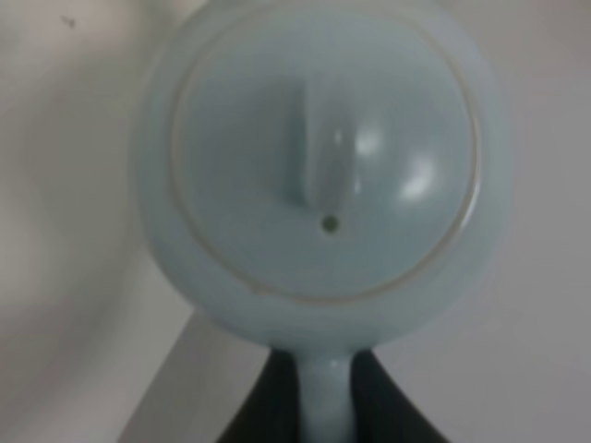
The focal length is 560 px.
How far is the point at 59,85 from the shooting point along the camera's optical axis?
15.6 cm

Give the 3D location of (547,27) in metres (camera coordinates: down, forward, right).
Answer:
(-0.112, 0.325, 0.142)

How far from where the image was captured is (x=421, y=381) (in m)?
0.316

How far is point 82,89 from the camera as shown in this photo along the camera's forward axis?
0.537 ft

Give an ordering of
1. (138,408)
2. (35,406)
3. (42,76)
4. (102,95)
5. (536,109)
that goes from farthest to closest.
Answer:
(536,109)
(138,408)
(35,406)
(102,95)
(42,76)

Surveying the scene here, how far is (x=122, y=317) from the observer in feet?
0.765

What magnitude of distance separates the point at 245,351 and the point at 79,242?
0.149 metres

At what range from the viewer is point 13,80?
0.143 meters

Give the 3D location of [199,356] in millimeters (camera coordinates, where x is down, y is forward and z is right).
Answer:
(75, 316, -56)

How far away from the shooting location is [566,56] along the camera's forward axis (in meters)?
0.319

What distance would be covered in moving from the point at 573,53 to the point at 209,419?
0.287 metres

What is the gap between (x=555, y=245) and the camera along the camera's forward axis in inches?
12.13

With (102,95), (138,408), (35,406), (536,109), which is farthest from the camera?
(536,109)

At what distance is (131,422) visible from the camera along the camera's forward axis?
281mm

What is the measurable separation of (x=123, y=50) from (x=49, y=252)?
6.7 centimetres

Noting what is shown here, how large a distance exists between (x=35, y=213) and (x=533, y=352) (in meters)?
0.259

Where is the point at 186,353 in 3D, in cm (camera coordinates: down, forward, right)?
(7.0, 30.3, -6.0)

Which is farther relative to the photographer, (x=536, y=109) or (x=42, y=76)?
(x=536, y=109)

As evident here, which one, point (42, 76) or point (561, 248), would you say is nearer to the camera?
point (42, 76)

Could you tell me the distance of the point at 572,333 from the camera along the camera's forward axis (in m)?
0.305

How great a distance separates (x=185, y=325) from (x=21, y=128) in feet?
0.513

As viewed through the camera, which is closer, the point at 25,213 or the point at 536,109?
the point at 25,213

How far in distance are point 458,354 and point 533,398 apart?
45mm
